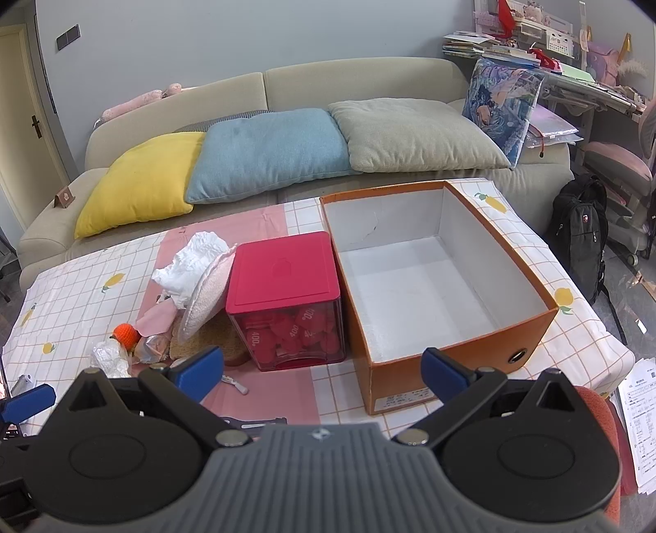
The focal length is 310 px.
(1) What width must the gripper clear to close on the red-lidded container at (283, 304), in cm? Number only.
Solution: 11.5
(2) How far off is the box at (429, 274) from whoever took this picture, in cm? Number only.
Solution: 46.5
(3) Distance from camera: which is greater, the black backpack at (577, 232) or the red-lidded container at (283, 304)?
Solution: black backpack
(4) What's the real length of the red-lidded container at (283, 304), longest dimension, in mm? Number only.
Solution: 162
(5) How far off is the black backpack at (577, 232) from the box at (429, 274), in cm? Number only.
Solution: 65.5
